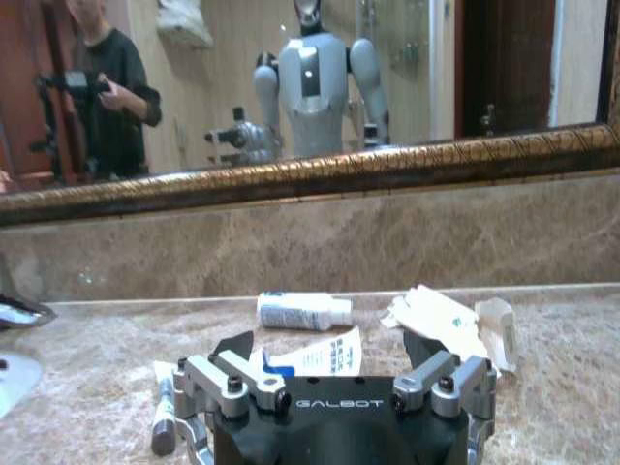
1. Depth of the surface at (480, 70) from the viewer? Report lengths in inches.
About 56.3 in.
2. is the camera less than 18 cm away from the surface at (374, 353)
No.
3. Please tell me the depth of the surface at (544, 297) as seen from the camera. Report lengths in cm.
About 45.5 cm.
